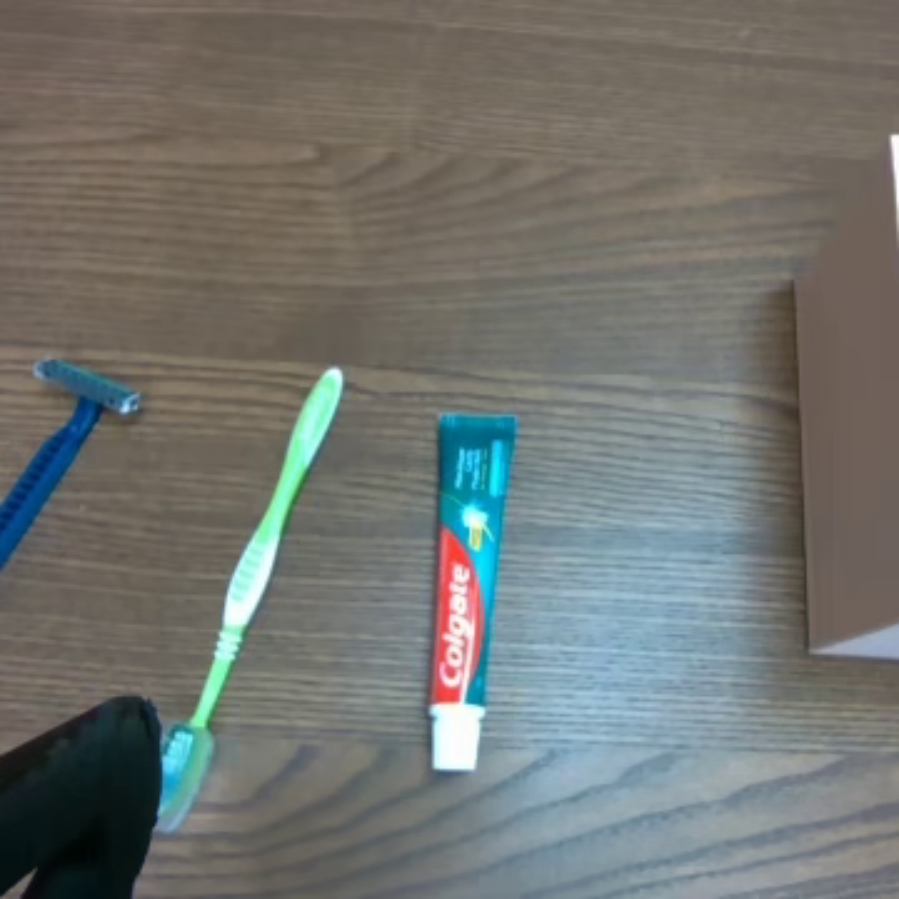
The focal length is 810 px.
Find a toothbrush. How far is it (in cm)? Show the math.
Position in the image: (186, 745)
Edges: (157, 830), (320, 378)
Size in pixels = sqrt((320 - 157)**2 + (830 - 378)**2) = 480 px
Real size ~ 18.4 cm
Depth = focal length * real size / size in pixels = 810 * 18.4 / 480 = 31.0 cm
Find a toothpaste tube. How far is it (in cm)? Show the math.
Position in the image: (473, 435)
Edges: (465, 771), (478, 416)
Size in pixels = sqrt((478 - 465)**2 + (771 - 416)**2) = 355 px
Real size ~ 14.4 cm
Depth = focal length * real size / size in pixels = 810 * 14.4 / 355 = 32.9 cm
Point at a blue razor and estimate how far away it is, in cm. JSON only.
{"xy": [101, 395], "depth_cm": 33.5}
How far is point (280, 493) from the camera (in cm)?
33.1
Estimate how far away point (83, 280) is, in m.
0.37
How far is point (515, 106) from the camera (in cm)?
42.9
